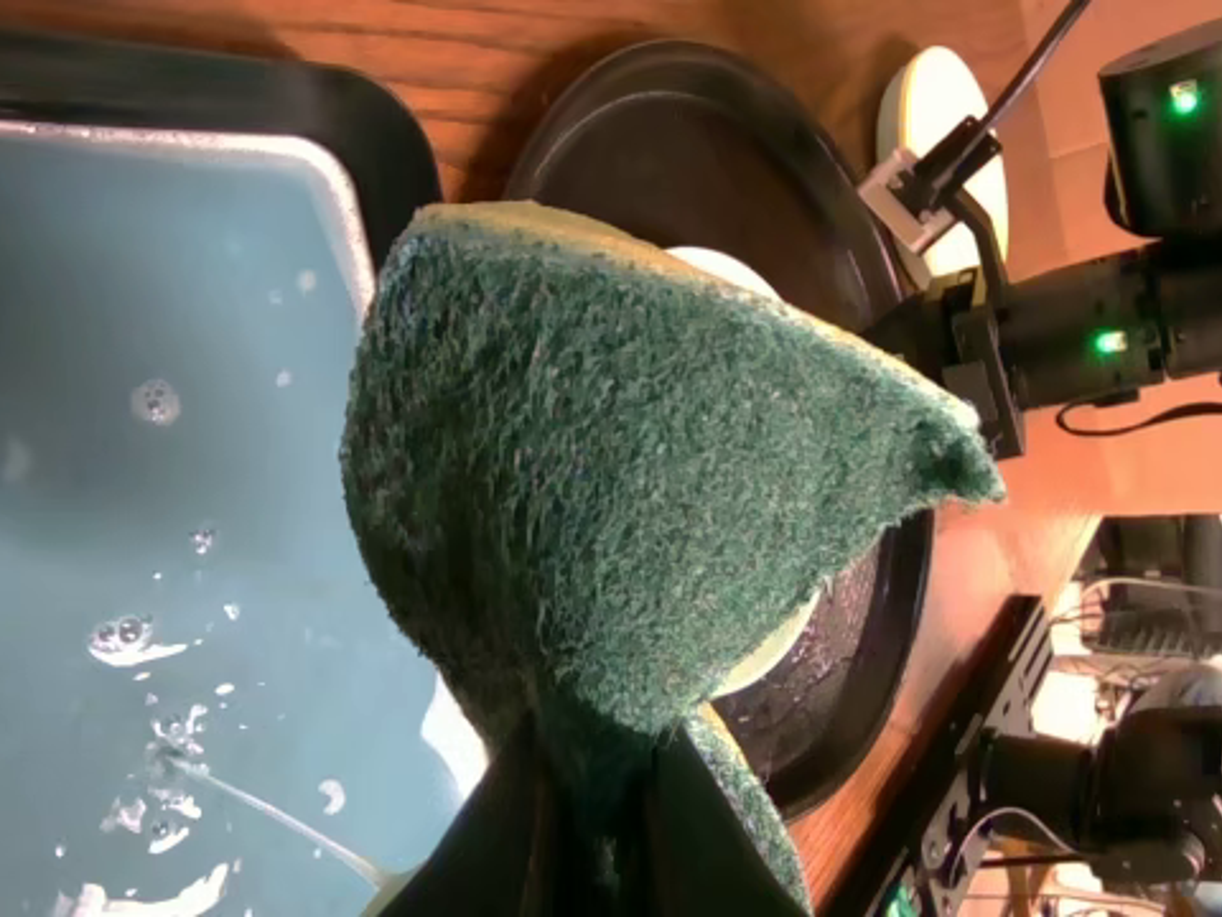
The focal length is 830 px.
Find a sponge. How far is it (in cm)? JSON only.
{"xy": [617, 485], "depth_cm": 8.2}
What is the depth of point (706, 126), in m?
0.39
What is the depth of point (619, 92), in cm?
34.4
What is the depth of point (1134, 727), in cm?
46.6
